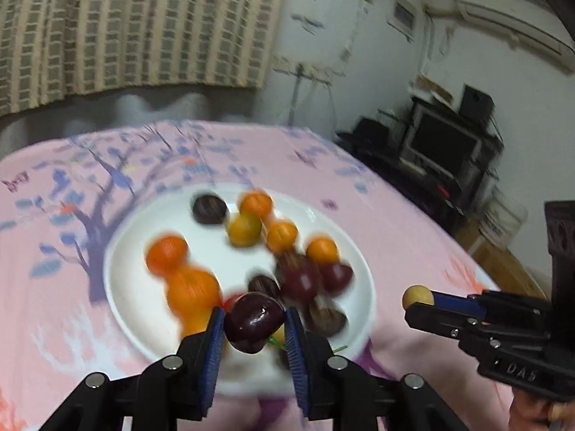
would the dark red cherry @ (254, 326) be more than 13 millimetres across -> yes
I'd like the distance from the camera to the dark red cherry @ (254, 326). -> Looks like 10.8 centimetres.
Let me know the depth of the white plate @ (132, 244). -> Maybe 23.6 centimetres.
